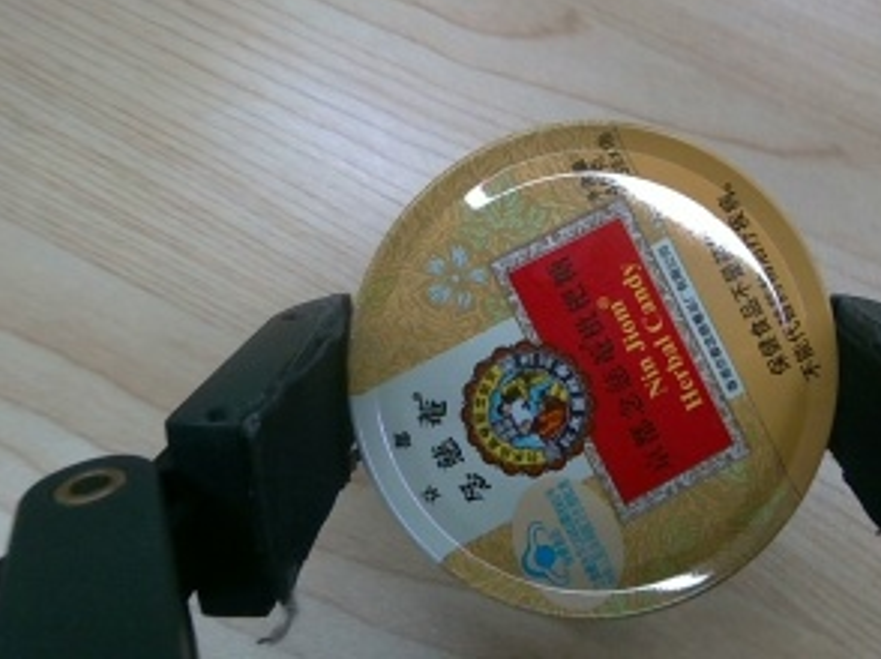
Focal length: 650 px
- how wide the round golden candy tin is? A rough figure will do. Write numbers in words.
- Six centimetres
- How far from the camera would you say the round golden candy tin is? A rough figure will do. Write numbers in words.
- Eight centimetres
